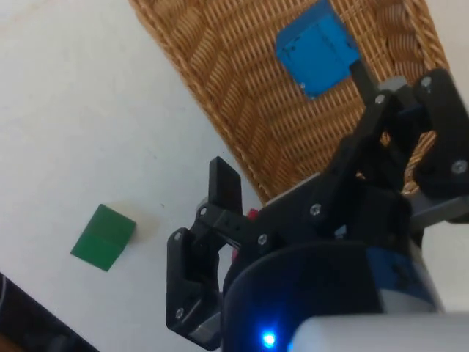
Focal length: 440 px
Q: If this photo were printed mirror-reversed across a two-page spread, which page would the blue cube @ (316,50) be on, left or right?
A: left
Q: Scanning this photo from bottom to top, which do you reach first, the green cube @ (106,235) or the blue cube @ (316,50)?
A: the green cube
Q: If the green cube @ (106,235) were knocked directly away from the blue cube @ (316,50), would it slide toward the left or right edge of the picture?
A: left
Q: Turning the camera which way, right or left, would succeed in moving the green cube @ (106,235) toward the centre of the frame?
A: left
